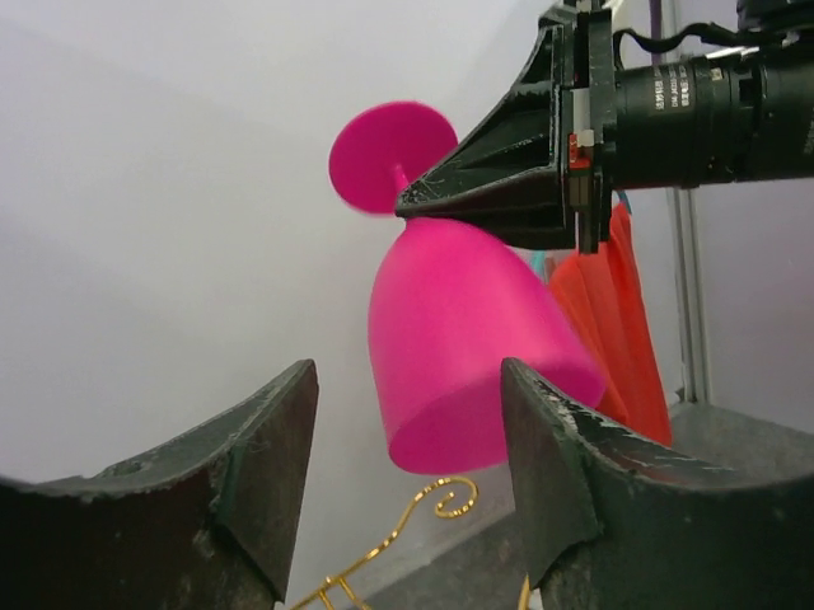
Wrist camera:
| sensor-to-red cloth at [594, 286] distance (centimetres) | 51.6 |
| required lateral move for the red cloth | right |
